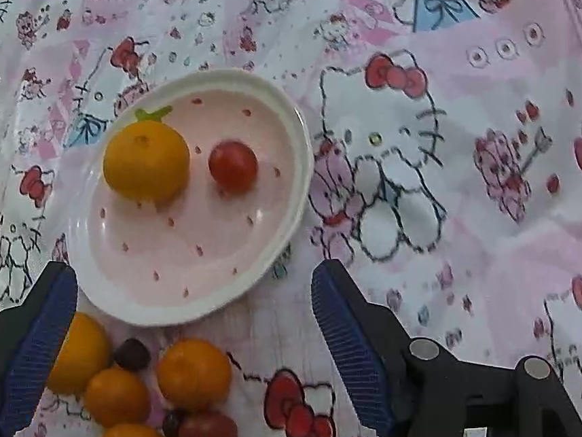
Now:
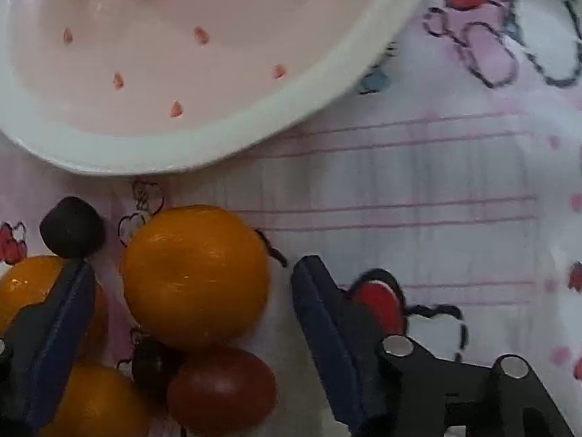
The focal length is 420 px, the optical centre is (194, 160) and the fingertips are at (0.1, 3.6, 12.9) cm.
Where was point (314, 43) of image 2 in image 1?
[252, 255]
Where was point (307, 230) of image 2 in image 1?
[250, 350]
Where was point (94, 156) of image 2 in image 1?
[143, 316]
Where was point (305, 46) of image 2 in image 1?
[248, 256]
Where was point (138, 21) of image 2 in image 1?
[165, 240]
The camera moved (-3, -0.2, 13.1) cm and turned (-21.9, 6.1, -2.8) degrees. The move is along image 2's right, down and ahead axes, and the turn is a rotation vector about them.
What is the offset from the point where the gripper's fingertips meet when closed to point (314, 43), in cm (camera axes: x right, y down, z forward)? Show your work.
Match in image 1: (252, 255)
Lens distortion: small
Corrected for the turn = (252, 255) rotated by (21.9, -6.1, 2.8) degrees = (205, 94)
Parallax in x = 205 - 314 = -109 px
Pixels from centre = 205 - 194 = 11 px
Depth = (focal length * move right - pixels from centre * move ahead) / parallax = (420 * (-3) - 11 * 13.1) / (-109) = (-1260 - 144.1) / (-109) = -1404.1 / (-109) = 12.9 cm
Right of the camera ~ 3.9 cm
Down from the camera ~ -3.8 cm
Offset = (right, down, depth) - fingertips = (3.9, -3.8, 12.9) - (0.1, 3.6, 12.9) = (3.8, -7.4, 0.0) cm
Is that point where the fingertips would close? no
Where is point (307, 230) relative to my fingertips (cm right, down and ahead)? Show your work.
Match in image 1: (250, 350)
Lens distortion: large, but it mostly cancels out here
Corrected for the turn = (250, 350) rotated by (21.9, -6.1, 2.8) degrees = (197, 178)
Parallax in x = 197 - 307 = -110 px
Pixels from centre = 197 - 194 = 3 px
Depth = (focal length * move right - pixels from centre * move ahead) / parallax = (420 * (-3) - 3 * 13.1) / (-110) = (-1260 - 39.3) / (-110) = -1299.3 / (-110) = 11.8 cm
Right of the camera = (x - centre x) * depth / focal length = (307 - 194) * 11.8 / 420 = 3.2 cm
Down from the camera = (y - centre y) * depth / focal length = (230 - 160) * 11.8 / 420 = 2.0 cm
Offset = (right, down, depth) - fingertips = (3.2, 2.0, 11.8) - (0.1, 3.6, 12.9) = (3.1, -1.6, -1.1) cm
Is that point where the fingertips would close? no
